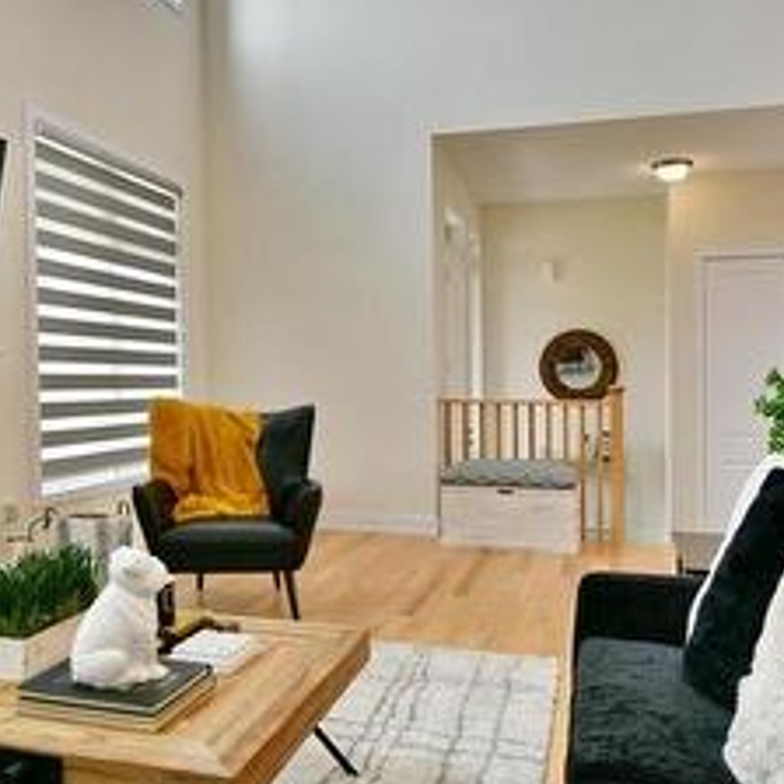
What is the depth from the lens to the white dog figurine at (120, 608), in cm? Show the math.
Opposite edges: (120, 546), (120, 688)
Real size parallel to the image plane: about 25.2 cm
Size in the image = 688 - 546 = 142 px
Focal length: about 840 px
Distance from the camera = focal length * real size / size in the image = 840 * 25.2 / 142 = 149.1 cm
